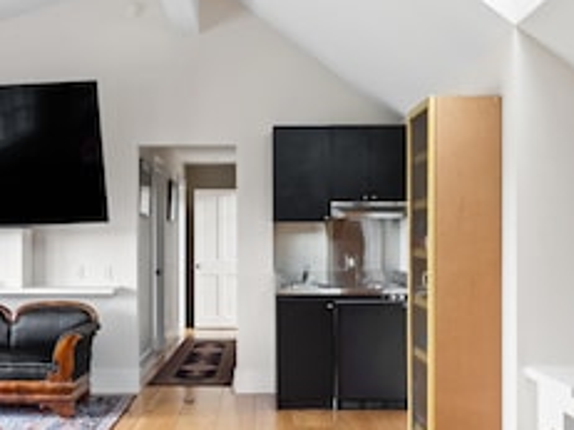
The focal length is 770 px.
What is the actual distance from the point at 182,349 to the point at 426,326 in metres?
4.92

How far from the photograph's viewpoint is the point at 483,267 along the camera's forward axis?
12.2 ft

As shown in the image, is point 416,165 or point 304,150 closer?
point 416,165

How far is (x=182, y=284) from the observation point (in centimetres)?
1002

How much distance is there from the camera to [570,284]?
3.51 metres

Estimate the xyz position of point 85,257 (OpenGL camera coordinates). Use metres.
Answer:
(-1.65, -0.35, -6.19)

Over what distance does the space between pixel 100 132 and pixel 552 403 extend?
3920 millimetres

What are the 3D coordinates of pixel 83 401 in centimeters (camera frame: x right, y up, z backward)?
(-154, -141, -570)

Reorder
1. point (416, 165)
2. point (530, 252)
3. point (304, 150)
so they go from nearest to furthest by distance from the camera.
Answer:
point (530, 252) → point (416, 165) → point (304, 150)

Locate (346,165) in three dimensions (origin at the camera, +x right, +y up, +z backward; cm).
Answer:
(44, 38, -594)

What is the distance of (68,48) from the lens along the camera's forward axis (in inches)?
247

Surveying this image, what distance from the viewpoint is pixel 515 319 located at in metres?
3.51

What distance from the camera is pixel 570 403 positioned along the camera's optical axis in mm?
3049

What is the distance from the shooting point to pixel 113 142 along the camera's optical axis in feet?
20.5

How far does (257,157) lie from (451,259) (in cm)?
282

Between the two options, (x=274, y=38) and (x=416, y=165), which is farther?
(x=274, y=38)

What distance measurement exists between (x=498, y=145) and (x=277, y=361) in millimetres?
2542

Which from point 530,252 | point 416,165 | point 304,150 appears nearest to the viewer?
point 530,252

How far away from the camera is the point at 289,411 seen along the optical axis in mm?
5489

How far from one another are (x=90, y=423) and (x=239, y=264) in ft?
6.03

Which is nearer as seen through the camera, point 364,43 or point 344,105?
point 364,43

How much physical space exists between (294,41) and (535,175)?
3138mm

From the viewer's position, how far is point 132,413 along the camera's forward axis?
17.5 feet
